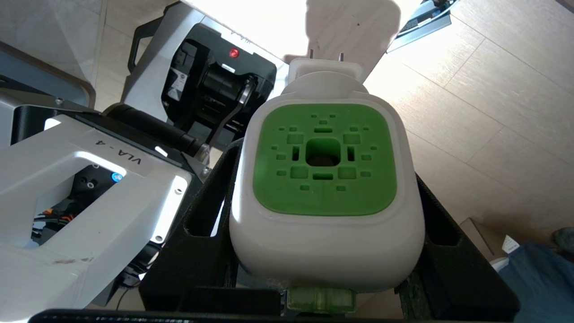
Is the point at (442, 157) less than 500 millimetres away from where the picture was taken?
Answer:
no
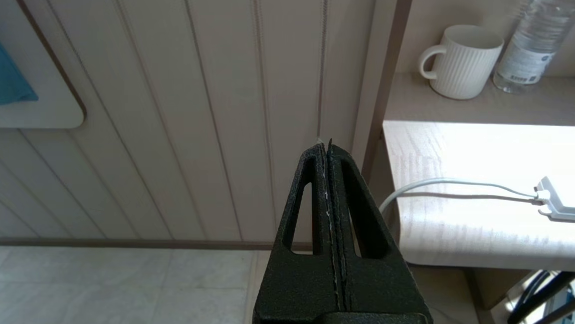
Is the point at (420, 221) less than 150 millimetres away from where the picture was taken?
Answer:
no
